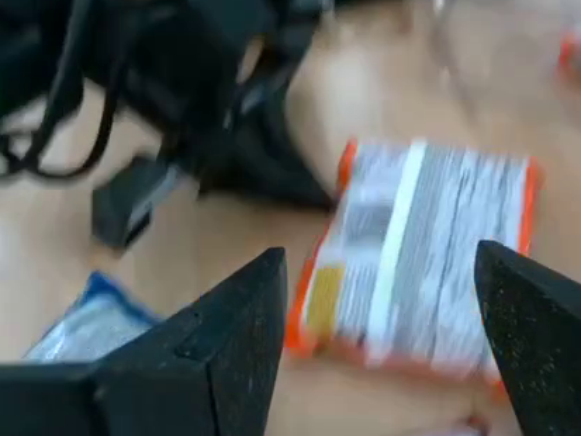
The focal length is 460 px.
Suppose you drive the end effector forward by 5 cm. Would you still come up short of the orange-white packet at (386, 312)? True or false?
Answer:
true
Vertical offset of the orange-white packet at (386, 312) w.r.t. gripper axis, gripper frame.
Answer:
down 6.4 cm
Side offset from my fingertips to the orange-white packet at (386, 312)?
Answer:
right 1.2 cm
